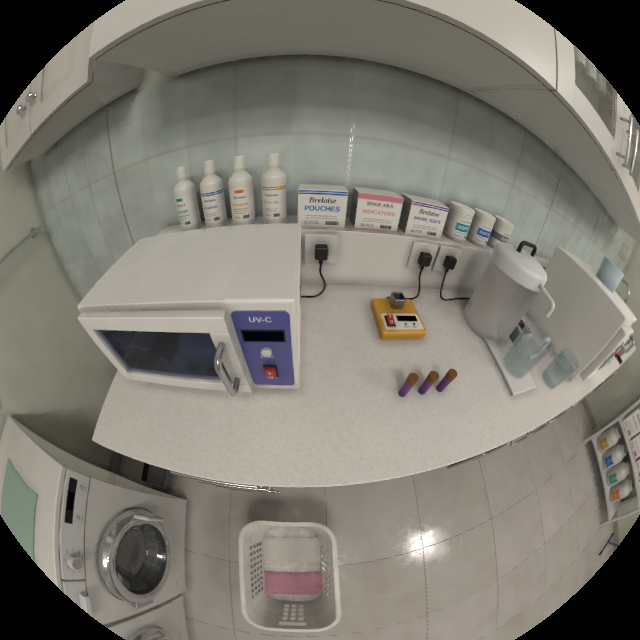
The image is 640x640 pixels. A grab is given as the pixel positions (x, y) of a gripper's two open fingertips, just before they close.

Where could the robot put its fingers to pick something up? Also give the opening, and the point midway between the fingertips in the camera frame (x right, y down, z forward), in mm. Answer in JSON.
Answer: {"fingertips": [[398, 380], [416, 392]], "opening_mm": 41, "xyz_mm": [163, 123, 387]}

